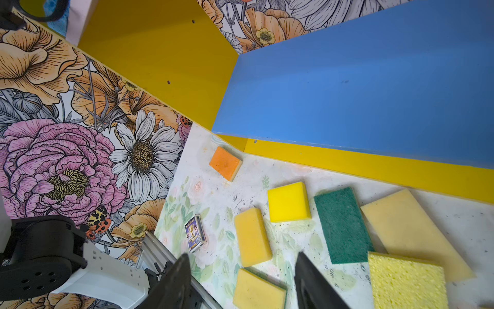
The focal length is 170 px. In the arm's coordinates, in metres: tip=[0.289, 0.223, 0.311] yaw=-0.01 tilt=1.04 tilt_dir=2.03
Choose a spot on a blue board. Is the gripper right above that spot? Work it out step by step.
Blue board: pixel (361, 88)
Going straight down, the gripper lands at: (339, 248)
Offset right in the image ≈ 0.087 m
Offset up in the image ≈ 0.189 m
Image right, in the arm's axes = (cos(yaw), sin(yaw)) = (cos(-0.01), sin(-0.01)) = (1.000, -0.010)
Image up, in the arm's axes = (-sin(yaw), cos(yaw)) = (0.010, 1.000)
Move = offset right * image right + offset up * image up = 0.087 * (1.000, -0.010) + 0.189 * (0.010, 1.000) = (0.089, 0.188) m
Goal = tip + move = (0.289, 0.223) + (0.089, 0.188) = (0.378, 0.411) m
Length of the move = sqrt(0.089^2 + 0.188^2) = 0.208 m
Lined up (within 0.02 m)? 0.208 >= 0.02, so no
